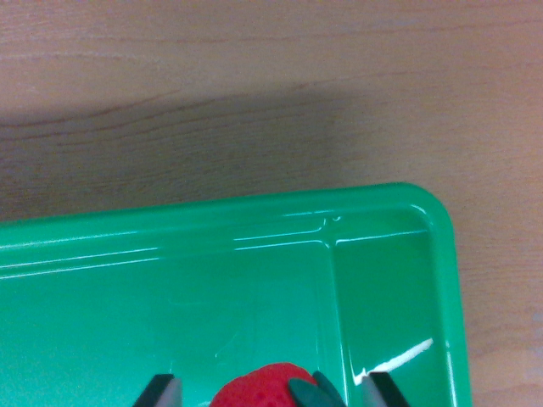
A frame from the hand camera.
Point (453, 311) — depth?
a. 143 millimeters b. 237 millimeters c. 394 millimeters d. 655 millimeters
b.
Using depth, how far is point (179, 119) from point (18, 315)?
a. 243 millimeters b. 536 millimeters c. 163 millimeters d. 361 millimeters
c.
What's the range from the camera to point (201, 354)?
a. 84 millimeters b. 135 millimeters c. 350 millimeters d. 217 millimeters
c.
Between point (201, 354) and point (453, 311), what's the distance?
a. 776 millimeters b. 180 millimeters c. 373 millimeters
b.
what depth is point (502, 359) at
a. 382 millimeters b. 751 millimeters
a.
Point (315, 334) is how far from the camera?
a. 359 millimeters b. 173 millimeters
a.
